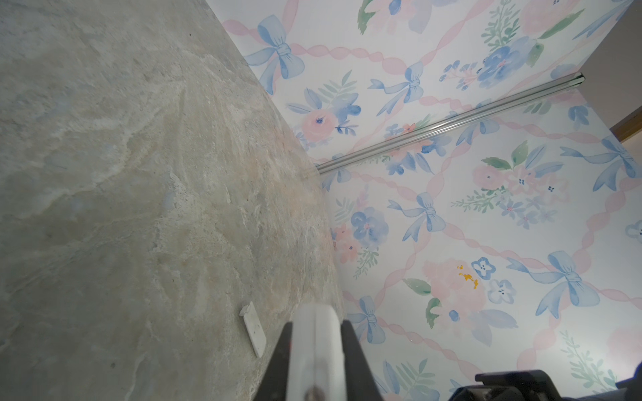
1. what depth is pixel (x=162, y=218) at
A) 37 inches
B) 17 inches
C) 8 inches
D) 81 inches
C
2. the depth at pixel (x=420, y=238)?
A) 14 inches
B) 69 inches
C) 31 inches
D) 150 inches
C
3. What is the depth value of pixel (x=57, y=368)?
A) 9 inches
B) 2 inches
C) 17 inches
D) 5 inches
D
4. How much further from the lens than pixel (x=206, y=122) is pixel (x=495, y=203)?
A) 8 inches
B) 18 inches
B
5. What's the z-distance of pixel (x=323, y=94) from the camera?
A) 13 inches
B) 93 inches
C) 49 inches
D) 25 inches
D
